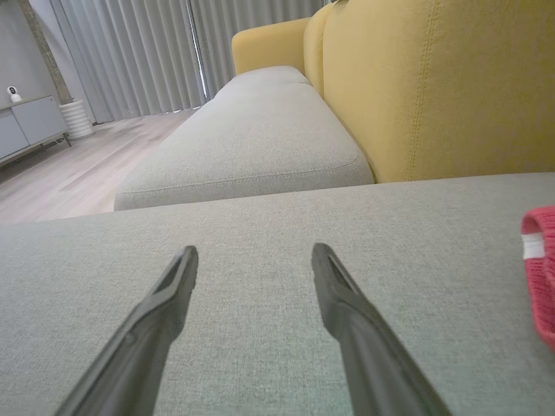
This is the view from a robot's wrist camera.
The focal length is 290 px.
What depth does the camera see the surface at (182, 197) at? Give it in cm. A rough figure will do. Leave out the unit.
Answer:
56
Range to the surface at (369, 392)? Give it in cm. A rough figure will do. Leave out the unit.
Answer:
6
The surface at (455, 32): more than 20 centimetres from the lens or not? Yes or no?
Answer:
Yes
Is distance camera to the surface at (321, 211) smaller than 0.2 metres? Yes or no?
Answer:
No
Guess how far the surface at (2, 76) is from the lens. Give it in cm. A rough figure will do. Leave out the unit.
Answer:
234
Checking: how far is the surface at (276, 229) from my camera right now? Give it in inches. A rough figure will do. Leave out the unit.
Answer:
12
